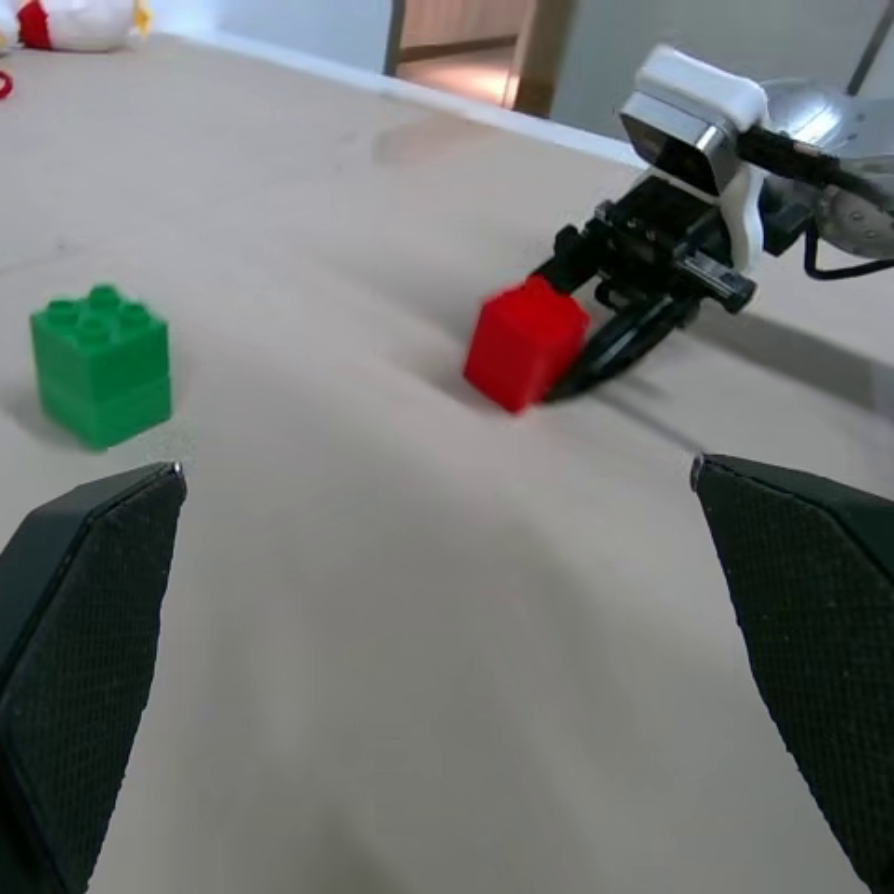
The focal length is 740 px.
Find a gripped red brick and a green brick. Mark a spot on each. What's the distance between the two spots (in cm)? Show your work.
Gripped red brick: pixel (526, 343), depth ≈ 27.3 cm
Green brick: pixel (101, 364), depth ≈ 22.3 cm
Offset in the image plane ≈ 14.0 cm
Depth offset = 27.3 - 22.3 = 5.0 cm
Straight-line distance = √(offset in the image plane² + depth offset²) = √(14.0² + 5.0²) = 14.9 cm
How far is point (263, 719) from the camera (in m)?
0.172
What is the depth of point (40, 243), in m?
0.353
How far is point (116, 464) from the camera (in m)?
0.236
